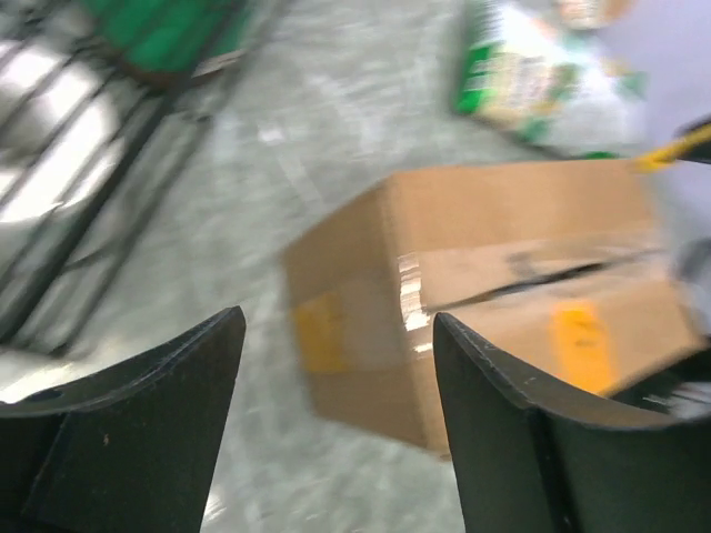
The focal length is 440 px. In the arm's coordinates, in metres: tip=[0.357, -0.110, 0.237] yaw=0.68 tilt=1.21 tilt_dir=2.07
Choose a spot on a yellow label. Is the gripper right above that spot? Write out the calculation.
Yellow label: pixel (317, 317)
Where the gripper would land: (223, 363)
Error right in the image ≈ 0.055 m
Error up in the image ≈ 0.033 m
Image right, in the arm's axes = (cos(yaw), sin(yaw)) = (cos(0.68), sin(0.68)) = (0.778, 0.629)
Image up, in the arm's axes = (-sin(yaw), cos(yaw)) = (-0.629, 0.778)
Move = error right * image right + error up * image up = 0.055 * (0.778, 0.629) + 0.033 * (-0.629, 0.778) = (0.022, 0.060) m
Goal = tip + move = (0.357, -0.110) + (0.022, 0.060) = (0.379, -0.050) m
Length of the move = sqrt(0.022^2 + 0.060^2) = 0.064 m
Lined up (within 0.02 m)? 0.064 >= 0.02, so no
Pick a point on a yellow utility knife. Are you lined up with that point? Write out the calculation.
Yellow utility knife: pixel (692, 147)
Where the gripper would land: (223, 363)
Error right in the image ≈ 0.307 m
Error up in the image ≈ 0.165 m
Image right, in the arm's axes = (cos(yaw), sin(yaw)) = (cos(0.68), sin(0.68)) = (0.778, 0.629)
Image up, in the arm's axes = (-sin(yaw), cos(yaw)) = (-0.629, 0.778)
Move = error right * image right + error up * image up = 0.307 * (0.778, 0.629) + 0.165 * (-0.629, 0.778) = (0.135, 0.321) m
Goal = tip + move = (0.357, -0.110) + (0.135, 0.321) = (0.492, 0.211) m
Length of the move = sqrt(0.135^2 + 0.321^2) = 0.348 m
Lined up (within 0.02 m)? 0.348 >= 0.02, so no
